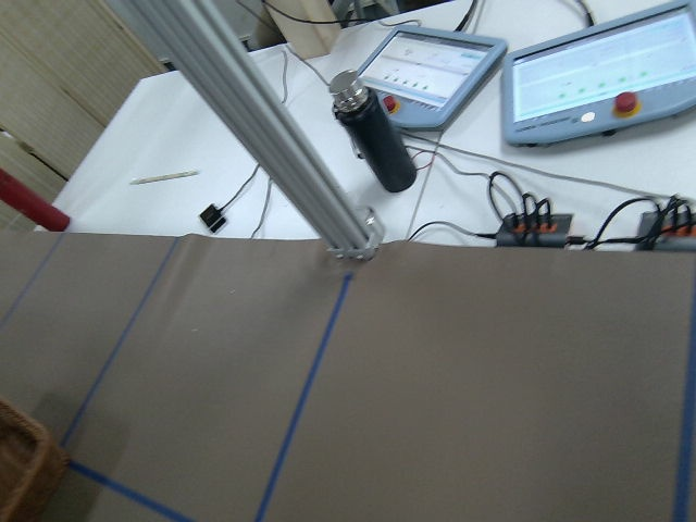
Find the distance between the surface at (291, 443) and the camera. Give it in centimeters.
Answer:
about 54.5 cm
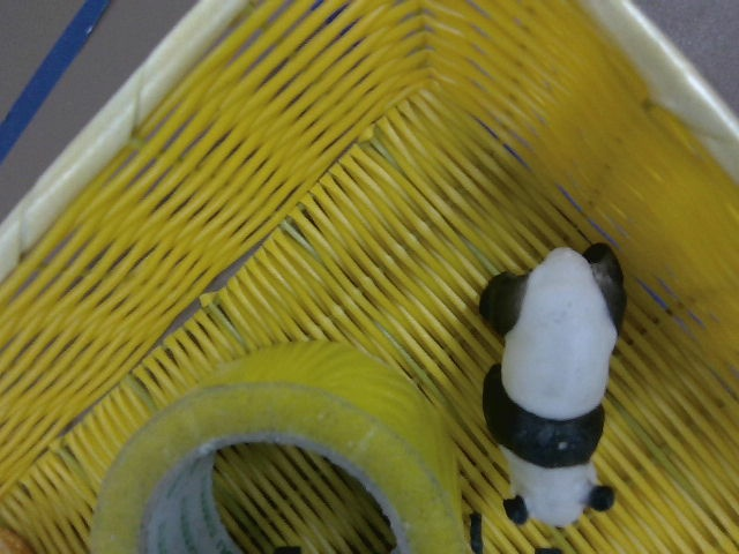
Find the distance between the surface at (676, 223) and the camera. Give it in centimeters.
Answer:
about 13.5 cm
